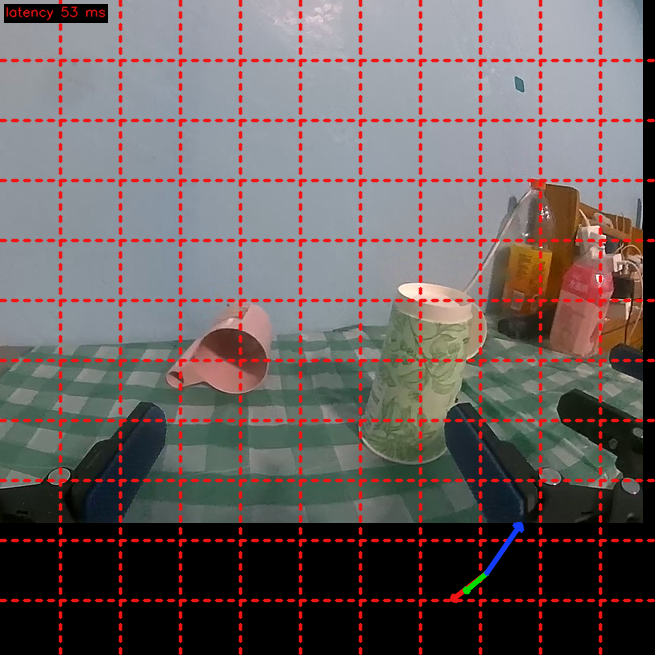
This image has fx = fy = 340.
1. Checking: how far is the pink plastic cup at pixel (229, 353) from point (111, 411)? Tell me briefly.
About 0.158m, straight-line.
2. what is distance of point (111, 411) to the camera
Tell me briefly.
Roughly 0.253m.
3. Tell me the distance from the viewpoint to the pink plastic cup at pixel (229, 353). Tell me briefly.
Looks like 0.377m.
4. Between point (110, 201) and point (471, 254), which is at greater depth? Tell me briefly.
Point (471, 254) is more distant.
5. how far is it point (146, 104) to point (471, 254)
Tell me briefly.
0.561m
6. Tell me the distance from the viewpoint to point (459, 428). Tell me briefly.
It's roughly 0.093m from the lens.
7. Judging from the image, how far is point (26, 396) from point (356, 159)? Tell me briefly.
Roughly 0.514m in a straight line.
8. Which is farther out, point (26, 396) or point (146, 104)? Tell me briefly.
Point (146, 104) is more distant.
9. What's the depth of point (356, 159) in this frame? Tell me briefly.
Close to 0.460m.
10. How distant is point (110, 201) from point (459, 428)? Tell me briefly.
0.434m or so.
